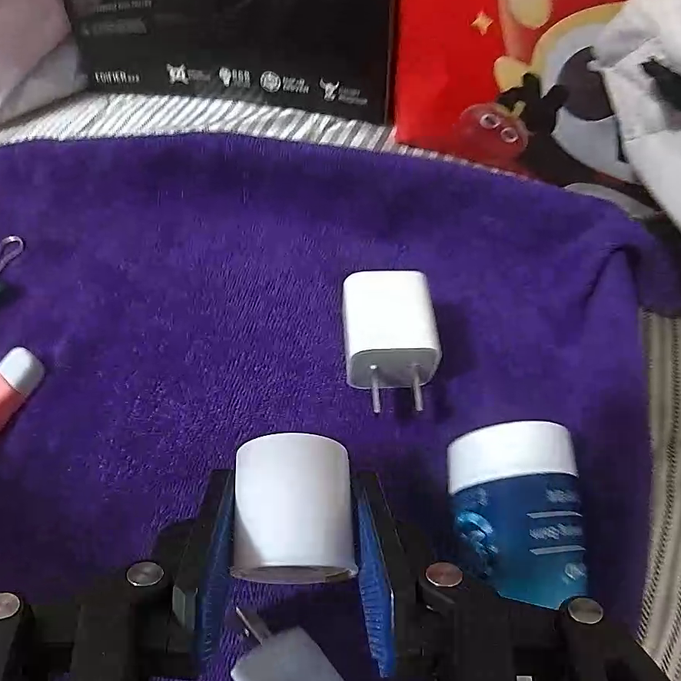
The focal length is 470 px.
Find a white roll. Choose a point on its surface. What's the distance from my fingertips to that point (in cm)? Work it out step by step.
Where the fingertips would meet: pixel (299, 493), depth: about 12.9 cm
White roll: pixel (291, 480), depth: about 10.3 cm
Forward = object depth - fingertip depth = 10.3 - 12.9 = -2.6 cm
Right of the fingertips: about -0.2 cm
Down from the fingertips: about -1.0 cm
Total distance = sqrt(forward^2 + right^2 + down^2) = sqrt((-2.6)^2 + (-0.2)^2 + (-1.0)^2) = 2.8 cm
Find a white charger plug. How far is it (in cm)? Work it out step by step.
Pixel: (390, 314)
Edge pixels: (388, 270), (395, 388)
Size in pixels = sqrt((395 - 388)^2 + (388 - 270)^2) = 118 px
True size: about 3.6 cm
Distance from the camera = focal length * true size / size in pixels = 470 * 3.6 / 118 = 14.3 cm
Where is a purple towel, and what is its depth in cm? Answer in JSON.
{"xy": [180, 272], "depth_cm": 18.2}
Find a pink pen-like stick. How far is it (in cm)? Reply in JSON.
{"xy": [14, 380], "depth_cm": 15.2}
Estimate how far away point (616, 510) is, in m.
0.10
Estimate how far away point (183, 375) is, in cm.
16.0
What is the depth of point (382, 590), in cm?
8.1
